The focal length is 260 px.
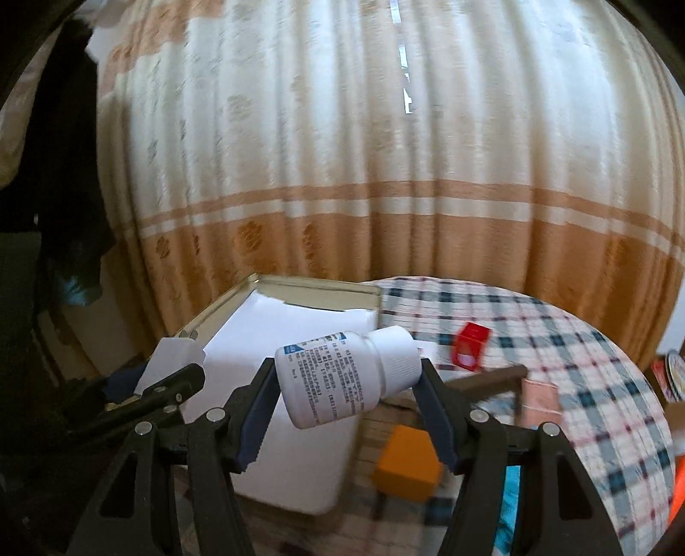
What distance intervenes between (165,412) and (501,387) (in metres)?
0.26

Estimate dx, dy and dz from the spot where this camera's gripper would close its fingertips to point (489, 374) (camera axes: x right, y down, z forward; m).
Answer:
(0.135, 0.039, 0.085)

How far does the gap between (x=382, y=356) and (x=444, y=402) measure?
3.0 cm

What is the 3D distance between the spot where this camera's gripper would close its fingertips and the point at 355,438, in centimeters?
6.8

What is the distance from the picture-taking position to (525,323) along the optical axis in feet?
1.02

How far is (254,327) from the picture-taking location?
1.064ft

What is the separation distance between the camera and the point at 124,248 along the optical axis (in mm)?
797

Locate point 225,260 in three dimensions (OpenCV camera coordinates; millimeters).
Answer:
(-349, -100, 708)

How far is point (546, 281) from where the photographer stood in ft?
1.41

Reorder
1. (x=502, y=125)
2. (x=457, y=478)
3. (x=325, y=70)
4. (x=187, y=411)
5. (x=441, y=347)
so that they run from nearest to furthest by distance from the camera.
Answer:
(x=457, y=478) < (x=187, y=411) < (x=441, y=347) < (x=502, y=125) < (x=325, y=70)

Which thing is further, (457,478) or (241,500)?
(457,478)

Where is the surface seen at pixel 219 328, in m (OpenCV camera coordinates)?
(-0.161, 0.043, 0.309)

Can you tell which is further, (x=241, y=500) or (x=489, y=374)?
(x=489, y=374)

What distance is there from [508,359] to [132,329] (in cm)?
144.3

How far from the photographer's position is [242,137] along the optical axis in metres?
0.53

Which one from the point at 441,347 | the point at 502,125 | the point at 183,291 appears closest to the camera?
the point at 441,347

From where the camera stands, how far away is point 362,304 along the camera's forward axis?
35.9 cm

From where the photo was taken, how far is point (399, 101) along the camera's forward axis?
1.277ft

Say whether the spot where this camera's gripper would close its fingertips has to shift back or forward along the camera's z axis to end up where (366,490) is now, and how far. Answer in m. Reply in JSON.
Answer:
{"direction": "forward", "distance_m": 0.021}

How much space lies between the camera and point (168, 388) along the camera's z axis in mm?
111

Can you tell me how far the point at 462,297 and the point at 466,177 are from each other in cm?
22.0

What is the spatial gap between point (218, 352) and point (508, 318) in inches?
15.32

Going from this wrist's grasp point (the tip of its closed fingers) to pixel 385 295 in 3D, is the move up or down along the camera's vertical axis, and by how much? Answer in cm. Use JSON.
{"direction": "up", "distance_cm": 3.5}

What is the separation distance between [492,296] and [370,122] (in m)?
0.39

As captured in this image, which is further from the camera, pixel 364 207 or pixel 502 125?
pixel 364 207

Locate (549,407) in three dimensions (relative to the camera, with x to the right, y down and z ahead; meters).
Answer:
(0.184, 0.102, 0.167)

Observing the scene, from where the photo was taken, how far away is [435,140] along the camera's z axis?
0.40 metres
